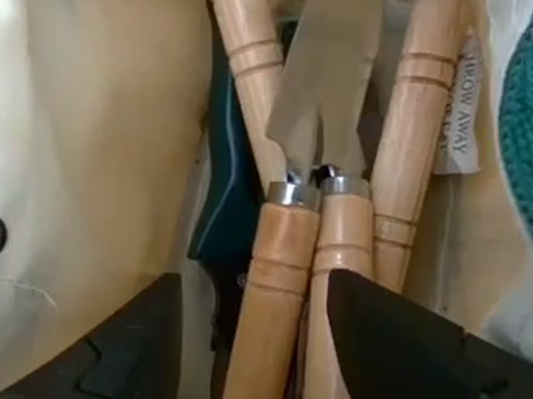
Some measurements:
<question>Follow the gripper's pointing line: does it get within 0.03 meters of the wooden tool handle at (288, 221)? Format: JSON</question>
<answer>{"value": true}</answer>
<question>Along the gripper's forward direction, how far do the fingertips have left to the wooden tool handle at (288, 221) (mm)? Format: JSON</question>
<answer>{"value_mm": 16}</answer>
